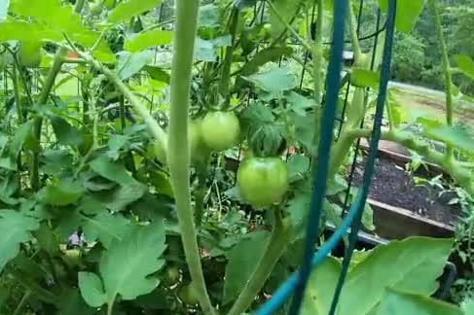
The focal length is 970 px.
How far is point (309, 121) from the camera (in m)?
1.243
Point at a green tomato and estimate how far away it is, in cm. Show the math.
Pixel: (263, 181)
Edge pixels: (246, 201), (279, 158)
Span in the image = sqrt((279 - 246)^2 + (201 - 158)^2) = 54 px
True span ≈ 6.1 cm
Distance from the camera = focal length * true span / span in the image = 970 * 6.1 / 54 = 109.6 cm
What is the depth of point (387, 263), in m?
1.199
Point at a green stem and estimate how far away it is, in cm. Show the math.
Pixel: (39, 119)
Edge pixels: (31, 188), (59, 49)
Span in the image = sqrt((59 - 31)^2 + (188 - 49)^2) = 142 px
True span ≈ 20.3 cm
Distance from the camera = focal length * true span / span in the image = 970 * 20.3 / 142 = 138.7 cm
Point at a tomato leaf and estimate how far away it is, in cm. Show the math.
Pixel: (133, 262)
Edge pixels: (107, 302), (162, 223)
Span in the image = sqrt((162 - 107)^2 + (302 - 223)^2) = 96 px
True span ≈ 11.9 cm
Distance from the camera = focal length * true span / span in the image = 970 * 11.9 / 96 = 120.2 cm
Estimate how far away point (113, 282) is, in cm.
118.1
